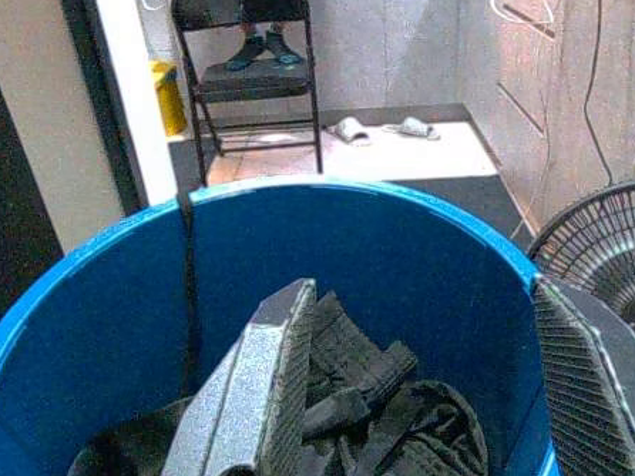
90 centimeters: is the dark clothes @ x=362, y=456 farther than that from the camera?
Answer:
no
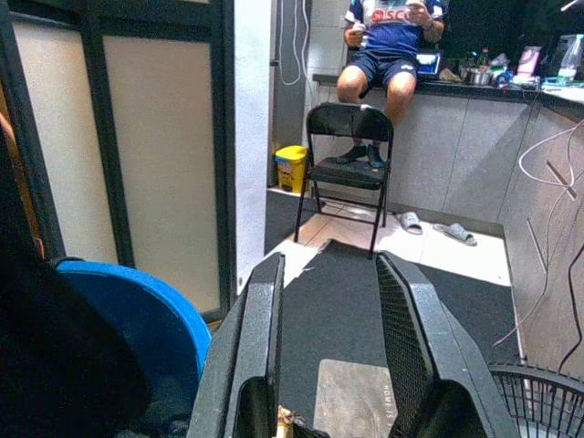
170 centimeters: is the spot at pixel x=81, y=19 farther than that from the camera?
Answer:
no
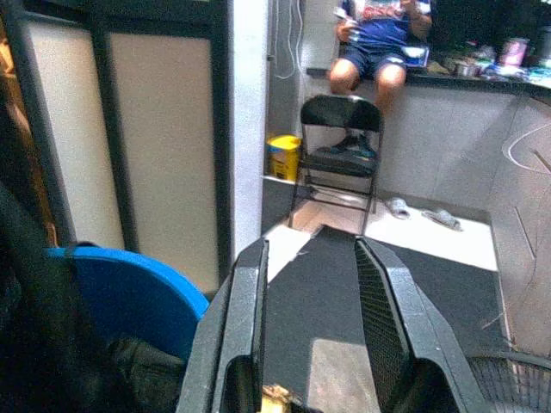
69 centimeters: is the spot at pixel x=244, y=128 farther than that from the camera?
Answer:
yes
